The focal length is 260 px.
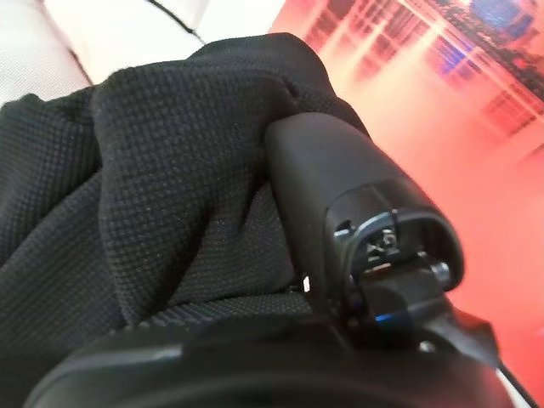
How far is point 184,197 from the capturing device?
6.8 centimetres

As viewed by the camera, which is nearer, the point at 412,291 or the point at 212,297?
the point at 412,291

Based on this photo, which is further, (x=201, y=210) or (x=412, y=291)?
(x=201, y=210)

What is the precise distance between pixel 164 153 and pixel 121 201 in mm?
15

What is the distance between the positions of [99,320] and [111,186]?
3.9cm

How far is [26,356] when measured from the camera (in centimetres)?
6.7

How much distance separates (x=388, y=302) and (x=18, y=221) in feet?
0.307

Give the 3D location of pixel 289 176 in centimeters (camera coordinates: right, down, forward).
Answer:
(0.6, -0.6, 6.8)

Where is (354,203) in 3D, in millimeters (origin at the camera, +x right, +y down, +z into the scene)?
(18, 1, 53)

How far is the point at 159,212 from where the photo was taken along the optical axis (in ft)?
0.214

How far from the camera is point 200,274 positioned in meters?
0.076

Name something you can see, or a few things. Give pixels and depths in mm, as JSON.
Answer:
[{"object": "black cloth", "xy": [154, 188], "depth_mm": 64}]

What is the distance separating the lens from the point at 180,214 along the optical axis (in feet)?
0.223

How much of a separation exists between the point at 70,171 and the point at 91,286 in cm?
3.2

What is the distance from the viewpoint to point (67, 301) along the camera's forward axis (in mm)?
70

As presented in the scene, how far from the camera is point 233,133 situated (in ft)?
0.238

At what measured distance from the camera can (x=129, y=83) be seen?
0.061 metres
